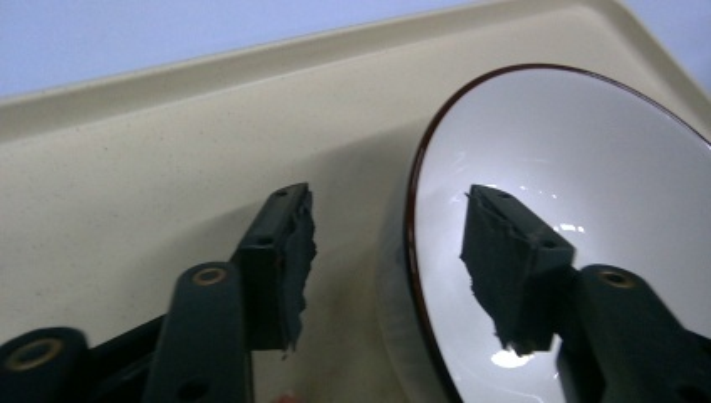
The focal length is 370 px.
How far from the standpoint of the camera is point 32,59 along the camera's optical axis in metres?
0.132

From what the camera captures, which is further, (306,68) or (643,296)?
(306,68)

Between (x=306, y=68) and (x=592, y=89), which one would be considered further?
(x=306, y=68)

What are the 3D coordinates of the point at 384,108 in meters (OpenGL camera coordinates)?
(0.013, 0.042, -0.163)

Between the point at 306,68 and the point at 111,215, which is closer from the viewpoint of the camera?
the point at 111,215

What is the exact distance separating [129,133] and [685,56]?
0.352 metres

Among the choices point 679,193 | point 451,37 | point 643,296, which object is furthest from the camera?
point 451,37

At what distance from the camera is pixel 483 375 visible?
0.388ft

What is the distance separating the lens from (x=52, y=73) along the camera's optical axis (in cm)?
13.2

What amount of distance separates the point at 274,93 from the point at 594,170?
0.139 meters

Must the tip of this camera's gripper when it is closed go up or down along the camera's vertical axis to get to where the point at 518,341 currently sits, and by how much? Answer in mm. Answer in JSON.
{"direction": "down", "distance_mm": 22}

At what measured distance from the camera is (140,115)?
131 millimetres

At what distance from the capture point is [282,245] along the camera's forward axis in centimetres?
7.7

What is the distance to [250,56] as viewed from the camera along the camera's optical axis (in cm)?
14.4

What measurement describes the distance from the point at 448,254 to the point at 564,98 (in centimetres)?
6.9

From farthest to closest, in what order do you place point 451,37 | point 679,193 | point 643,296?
point 451,37 → point 679,193 → point 643,296

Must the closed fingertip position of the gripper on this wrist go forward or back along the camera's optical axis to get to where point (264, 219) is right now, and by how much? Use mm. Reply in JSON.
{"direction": "back", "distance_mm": 30}

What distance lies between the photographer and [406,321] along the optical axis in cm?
7.6

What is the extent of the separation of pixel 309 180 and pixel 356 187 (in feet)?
0.061

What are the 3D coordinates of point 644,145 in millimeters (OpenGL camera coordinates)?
(110, 22, -138)

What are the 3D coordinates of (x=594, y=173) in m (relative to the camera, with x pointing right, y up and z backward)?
(0.102, 0.012, -0.154)

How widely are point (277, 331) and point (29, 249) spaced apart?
0.087m

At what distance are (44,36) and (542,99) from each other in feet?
0.608

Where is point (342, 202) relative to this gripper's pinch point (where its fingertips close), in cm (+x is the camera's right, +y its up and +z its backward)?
(-1.4, 0.7, -2.6)

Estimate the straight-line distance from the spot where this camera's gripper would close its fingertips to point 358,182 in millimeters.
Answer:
36

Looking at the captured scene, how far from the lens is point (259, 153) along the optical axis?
138mm

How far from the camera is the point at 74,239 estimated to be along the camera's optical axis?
11.1 centimetres
